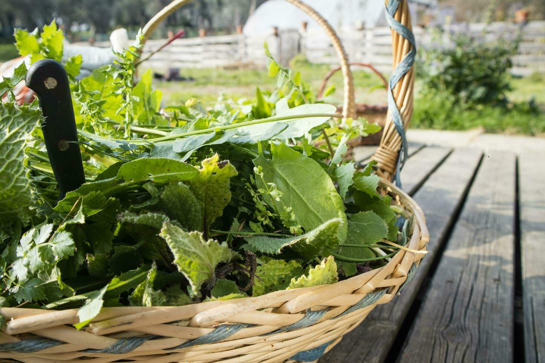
Question: Report the point-to-point distance between the black knife handle located at 58,122 and the green stem located at 235,126. I need it in metres.
Answer: 0.146 m

Question: how long is the green stem located at 235,126 actually, not in the image
I need it in metres.
Answer: 0.206 m

Question: How far should the jaws open to grab the black knife handle located at 58,122? I need it in metres.
Answer: 0.027 m

